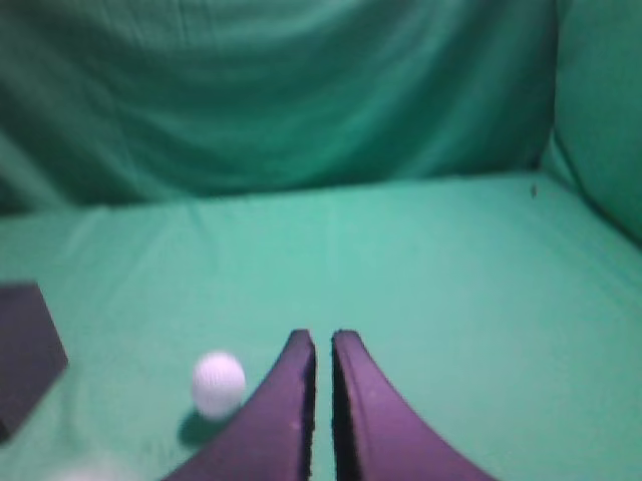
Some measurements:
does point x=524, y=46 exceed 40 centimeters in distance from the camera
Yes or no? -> Yes
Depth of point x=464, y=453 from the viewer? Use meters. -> 0.308 meters
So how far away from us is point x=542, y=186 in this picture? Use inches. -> 25.6 inches
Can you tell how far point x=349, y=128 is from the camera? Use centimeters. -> 71.9 centimeters
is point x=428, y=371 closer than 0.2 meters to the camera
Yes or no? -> No
